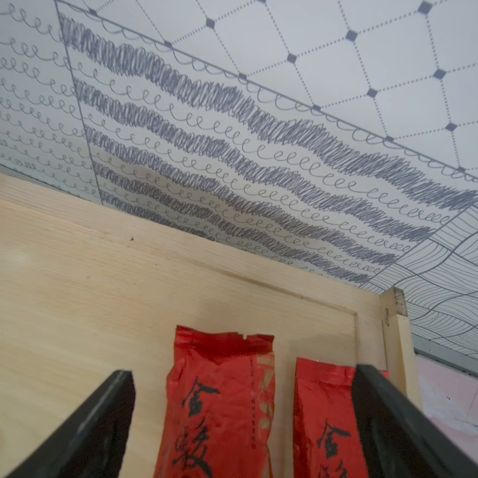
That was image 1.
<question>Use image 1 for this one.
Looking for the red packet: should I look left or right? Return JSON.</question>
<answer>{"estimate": "right"}</answer>
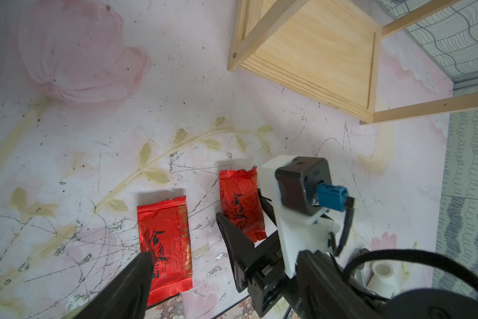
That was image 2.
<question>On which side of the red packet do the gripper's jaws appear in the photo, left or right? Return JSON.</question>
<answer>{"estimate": "right"}</answer>
